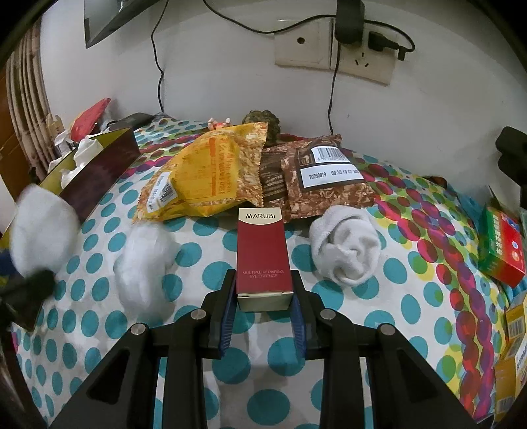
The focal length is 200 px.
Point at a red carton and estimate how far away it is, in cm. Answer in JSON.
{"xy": [264, 285], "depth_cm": 9.8}
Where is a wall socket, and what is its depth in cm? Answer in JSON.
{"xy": [374, 70], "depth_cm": 17.7}
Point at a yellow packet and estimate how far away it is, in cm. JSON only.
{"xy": [213, 175], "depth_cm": 15.7}
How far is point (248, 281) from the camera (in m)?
0.100
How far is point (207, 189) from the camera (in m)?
0.161
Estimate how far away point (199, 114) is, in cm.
36.7
